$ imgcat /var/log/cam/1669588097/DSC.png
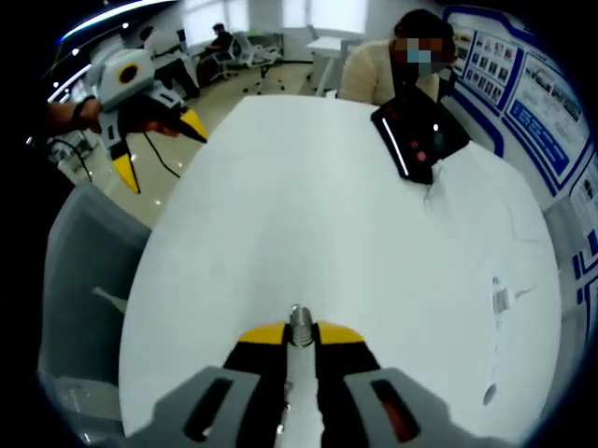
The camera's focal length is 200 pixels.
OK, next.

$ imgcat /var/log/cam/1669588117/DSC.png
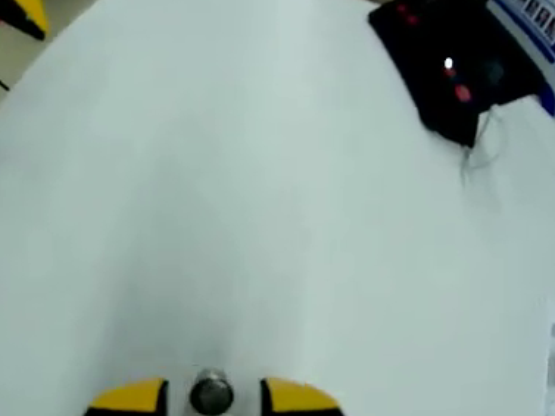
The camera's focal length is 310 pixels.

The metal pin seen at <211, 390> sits 9.3 centimetres from the camera.
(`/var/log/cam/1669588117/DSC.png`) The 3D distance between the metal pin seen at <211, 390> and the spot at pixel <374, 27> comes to 43.4 centimetres.
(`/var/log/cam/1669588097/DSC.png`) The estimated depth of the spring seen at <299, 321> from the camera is 11.5 centimetres.
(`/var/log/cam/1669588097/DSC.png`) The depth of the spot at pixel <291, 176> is 30.1 centimetres.
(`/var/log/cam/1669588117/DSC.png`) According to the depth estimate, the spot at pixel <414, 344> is 17.2 centimetres from the camera.
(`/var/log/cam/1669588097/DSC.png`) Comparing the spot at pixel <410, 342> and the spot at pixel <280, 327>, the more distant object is the spot at pixel <410, 342>.
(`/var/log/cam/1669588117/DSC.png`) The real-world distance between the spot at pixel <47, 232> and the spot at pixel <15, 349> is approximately 7.5 centimetres.
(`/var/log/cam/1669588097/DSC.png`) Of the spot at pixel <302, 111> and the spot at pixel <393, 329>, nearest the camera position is the spot at pixel <393, 329>.
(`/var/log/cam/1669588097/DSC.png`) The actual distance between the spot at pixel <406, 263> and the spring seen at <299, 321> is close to 18.3 centimetres.
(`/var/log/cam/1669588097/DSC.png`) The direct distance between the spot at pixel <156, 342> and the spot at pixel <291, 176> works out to 31.6 centimetres.
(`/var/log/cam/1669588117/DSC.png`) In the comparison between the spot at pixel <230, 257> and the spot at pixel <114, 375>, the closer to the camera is the spot at pixel <114, 375>.
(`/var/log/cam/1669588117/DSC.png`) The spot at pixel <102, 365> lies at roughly 12.6 centimetres from the camera.
